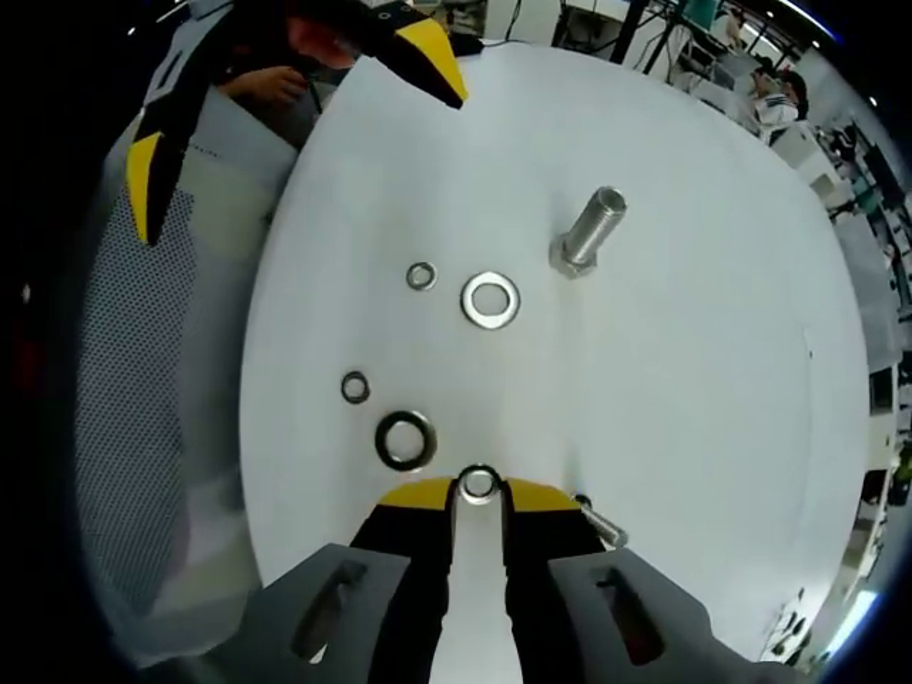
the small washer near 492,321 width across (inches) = 1.4
